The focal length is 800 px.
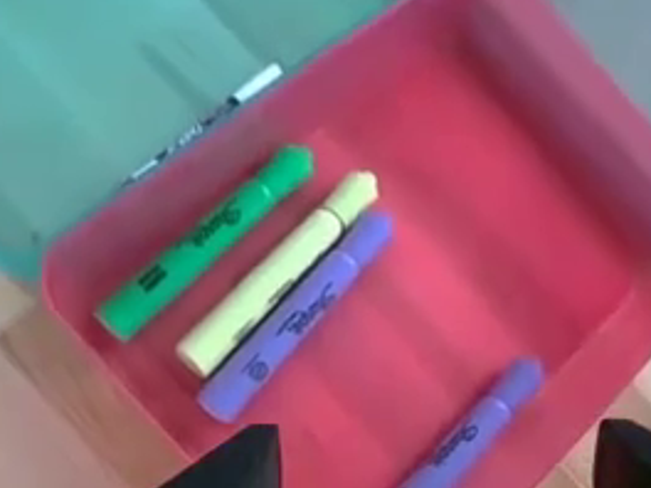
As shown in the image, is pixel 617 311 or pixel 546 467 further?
pixel 617 311

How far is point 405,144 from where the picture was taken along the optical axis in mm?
402

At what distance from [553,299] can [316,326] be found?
0.406 ft

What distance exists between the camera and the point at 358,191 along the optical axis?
0.371 m

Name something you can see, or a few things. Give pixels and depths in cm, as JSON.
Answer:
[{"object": "pink bin", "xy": [558, 193], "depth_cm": 41.5}]

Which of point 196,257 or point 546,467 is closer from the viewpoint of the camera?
point 546,467

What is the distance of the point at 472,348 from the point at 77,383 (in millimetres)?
179

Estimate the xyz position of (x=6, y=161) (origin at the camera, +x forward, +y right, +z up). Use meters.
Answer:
(0.356, -0.137, 0.035)

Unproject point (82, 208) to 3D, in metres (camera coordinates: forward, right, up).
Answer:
(0.357, -0.105, 0.015)

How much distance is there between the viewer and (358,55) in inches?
14.06

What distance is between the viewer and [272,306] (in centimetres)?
35.1

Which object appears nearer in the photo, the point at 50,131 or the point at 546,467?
the point at 546,467

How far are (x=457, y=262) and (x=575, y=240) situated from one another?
6.9 cm

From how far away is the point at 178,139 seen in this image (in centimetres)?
37.4

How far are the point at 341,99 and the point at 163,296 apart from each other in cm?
12.8

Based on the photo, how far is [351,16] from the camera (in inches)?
16.48

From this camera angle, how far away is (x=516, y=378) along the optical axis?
1.187ft

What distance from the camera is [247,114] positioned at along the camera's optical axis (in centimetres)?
32.3
